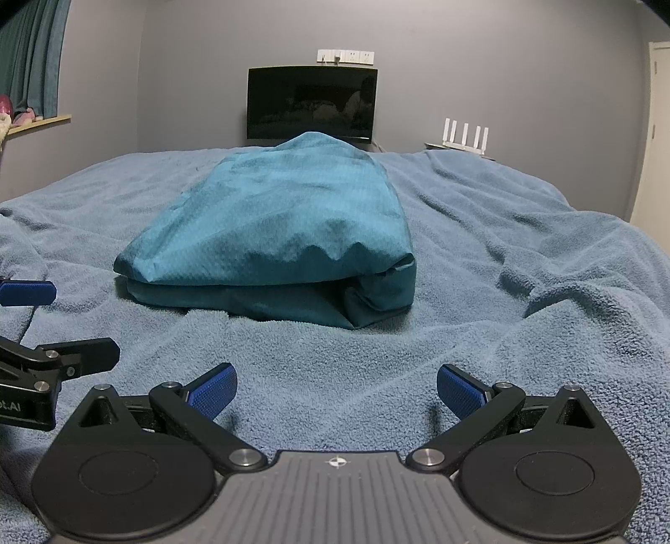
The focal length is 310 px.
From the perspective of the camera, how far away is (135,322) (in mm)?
234

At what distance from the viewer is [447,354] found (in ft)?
0.746

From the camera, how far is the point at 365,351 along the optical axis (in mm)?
234

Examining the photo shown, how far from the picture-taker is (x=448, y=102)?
160.3 cm

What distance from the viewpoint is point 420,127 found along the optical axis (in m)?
1.717

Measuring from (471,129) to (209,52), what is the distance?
6.178 feet

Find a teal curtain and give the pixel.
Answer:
(34, 55)

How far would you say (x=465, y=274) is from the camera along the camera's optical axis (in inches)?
13.58

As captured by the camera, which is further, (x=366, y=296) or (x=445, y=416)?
(x=366, y=296)

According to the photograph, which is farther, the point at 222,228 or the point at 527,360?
the point at 222,228

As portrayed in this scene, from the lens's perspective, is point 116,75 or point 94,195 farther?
point 116,75

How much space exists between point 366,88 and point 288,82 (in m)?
0.468

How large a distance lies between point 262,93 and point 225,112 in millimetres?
393

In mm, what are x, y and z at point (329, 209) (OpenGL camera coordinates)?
(-6, 69, -265)

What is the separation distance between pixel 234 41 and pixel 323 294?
225.1 centimetres

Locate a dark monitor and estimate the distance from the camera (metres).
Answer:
(312, 103), 1.624 metres

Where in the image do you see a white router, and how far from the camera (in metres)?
(465, 134), 1.677 metres

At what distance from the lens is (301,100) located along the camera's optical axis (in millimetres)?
1618

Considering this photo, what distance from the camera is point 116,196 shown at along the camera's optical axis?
0.507m

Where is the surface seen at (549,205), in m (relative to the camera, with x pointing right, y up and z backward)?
(0.398, 0.156, -0.473)
